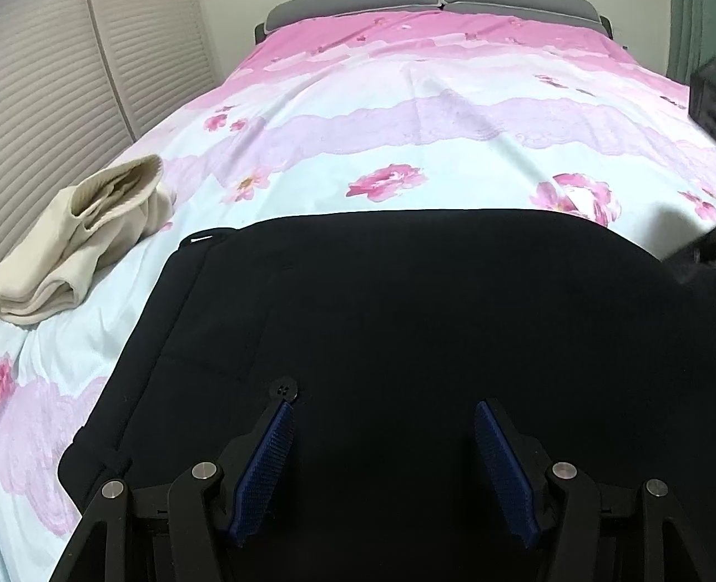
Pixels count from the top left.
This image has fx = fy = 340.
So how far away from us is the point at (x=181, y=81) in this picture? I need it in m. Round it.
1.45 meters
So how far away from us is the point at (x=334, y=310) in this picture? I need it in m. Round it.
0.15 meters
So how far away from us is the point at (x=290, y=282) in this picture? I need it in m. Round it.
0.17 meters
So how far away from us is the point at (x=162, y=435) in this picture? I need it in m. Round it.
0.13 meters
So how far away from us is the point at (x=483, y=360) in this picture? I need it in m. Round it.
0.13 meters
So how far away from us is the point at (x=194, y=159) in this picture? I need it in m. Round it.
0.43 meters
